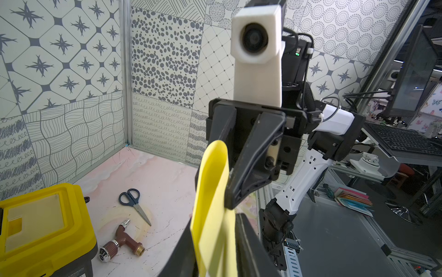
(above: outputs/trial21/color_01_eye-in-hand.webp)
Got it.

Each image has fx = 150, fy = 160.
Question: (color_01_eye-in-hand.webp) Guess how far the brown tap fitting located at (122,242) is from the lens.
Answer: About 43.4 cm

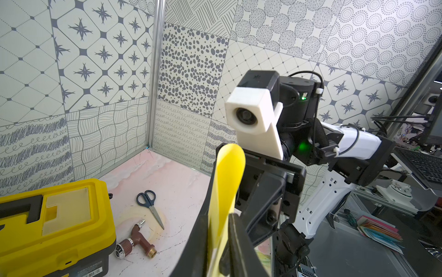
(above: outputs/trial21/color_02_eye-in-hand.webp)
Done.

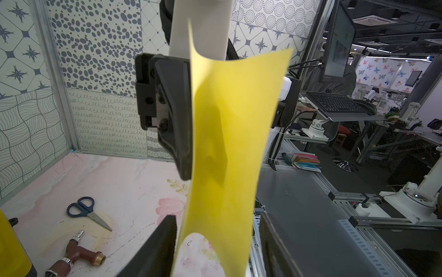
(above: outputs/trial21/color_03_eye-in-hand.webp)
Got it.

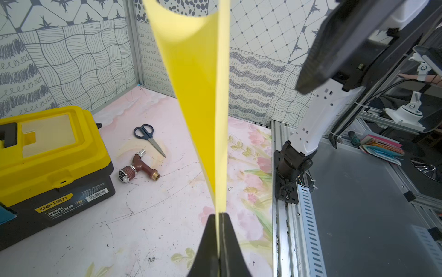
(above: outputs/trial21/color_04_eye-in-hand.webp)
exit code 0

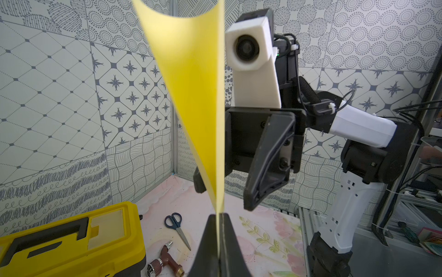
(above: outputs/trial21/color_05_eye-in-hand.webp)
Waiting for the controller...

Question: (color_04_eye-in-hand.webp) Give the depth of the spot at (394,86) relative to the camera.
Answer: About 57.7 cm

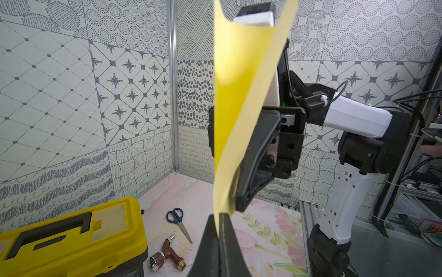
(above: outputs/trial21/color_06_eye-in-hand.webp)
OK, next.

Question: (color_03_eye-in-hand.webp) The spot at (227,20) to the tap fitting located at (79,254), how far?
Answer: About 57.0 cm

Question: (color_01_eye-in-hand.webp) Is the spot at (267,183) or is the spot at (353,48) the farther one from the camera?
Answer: The spot at (353,48)

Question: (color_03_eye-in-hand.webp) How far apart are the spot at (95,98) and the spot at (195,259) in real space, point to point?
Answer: About 73.0 cm

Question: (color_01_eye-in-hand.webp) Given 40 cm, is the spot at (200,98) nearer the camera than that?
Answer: No

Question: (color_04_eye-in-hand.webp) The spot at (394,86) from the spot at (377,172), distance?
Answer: About 32.7 cm

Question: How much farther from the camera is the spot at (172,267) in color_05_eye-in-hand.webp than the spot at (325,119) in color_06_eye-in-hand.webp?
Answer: 20.7 cm

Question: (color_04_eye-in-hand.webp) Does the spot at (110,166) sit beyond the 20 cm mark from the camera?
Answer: Yes

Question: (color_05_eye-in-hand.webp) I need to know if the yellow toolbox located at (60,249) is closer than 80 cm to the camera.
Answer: Yes

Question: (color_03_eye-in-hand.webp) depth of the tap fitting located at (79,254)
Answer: About 38.5 cm

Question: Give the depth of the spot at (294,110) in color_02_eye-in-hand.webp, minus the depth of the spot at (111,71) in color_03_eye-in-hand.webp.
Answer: -45.3 cm

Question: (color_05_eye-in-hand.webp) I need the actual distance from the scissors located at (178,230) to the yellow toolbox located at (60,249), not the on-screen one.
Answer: About 34.3 cm

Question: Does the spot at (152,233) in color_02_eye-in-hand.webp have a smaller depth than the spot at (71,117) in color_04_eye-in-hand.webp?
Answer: No

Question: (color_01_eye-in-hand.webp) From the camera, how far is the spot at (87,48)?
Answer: About 55.2 cm

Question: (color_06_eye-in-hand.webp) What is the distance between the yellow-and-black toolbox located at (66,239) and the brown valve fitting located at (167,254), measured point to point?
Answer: About 26.2 cm

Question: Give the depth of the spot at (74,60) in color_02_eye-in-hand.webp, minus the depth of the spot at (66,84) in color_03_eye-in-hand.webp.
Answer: -20.7 cm

